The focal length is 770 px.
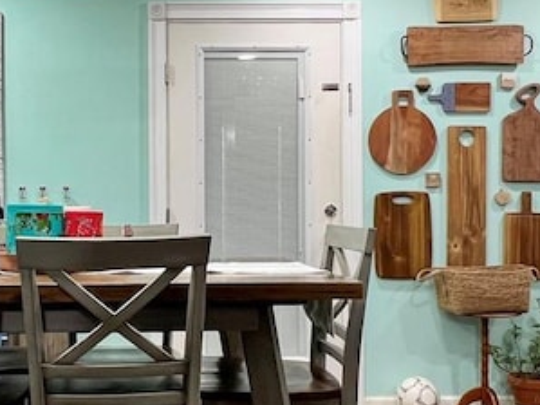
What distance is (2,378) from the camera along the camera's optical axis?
1.98 metres

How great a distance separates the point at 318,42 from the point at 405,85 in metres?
0.52

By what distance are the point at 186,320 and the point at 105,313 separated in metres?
0.19

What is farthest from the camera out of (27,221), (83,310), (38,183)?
(38,183)

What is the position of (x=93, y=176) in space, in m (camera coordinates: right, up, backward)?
(-0.95, 0.14, -4.06)

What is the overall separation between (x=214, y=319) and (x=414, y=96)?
110 inches

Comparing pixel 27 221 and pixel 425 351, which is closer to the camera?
pixel 27 221

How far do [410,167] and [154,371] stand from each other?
291 centimetres

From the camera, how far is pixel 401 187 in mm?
4308

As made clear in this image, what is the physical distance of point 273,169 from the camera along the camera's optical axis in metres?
4.22

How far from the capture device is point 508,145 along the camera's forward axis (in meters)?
4.37

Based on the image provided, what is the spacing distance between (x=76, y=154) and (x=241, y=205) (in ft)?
3.03

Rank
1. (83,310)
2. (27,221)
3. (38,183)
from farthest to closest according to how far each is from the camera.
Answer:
(38,183), (27,221), (83,310)

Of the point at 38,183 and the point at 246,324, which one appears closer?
the point at 246,324

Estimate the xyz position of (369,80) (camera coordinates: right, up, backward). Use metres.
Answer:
(0.52, 0.65, -4.30)

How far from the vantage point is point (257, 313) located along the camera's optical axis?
1829 millimetres

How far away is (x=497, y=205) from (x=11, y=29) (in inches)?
109

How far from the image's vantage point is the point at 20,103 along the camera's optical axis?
3994 millimetres

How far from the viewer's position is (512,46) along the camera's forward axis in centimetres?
438

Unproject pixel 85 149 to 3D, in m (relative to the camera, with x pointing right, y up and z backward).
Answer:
(-0.99, 0.29, -4.05)

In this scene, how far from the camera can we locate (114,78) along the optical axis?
13.4ft

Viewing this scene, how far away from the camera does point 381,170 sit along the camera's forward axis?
4286mm

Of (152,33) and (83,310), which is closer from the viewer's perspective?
(83,310)
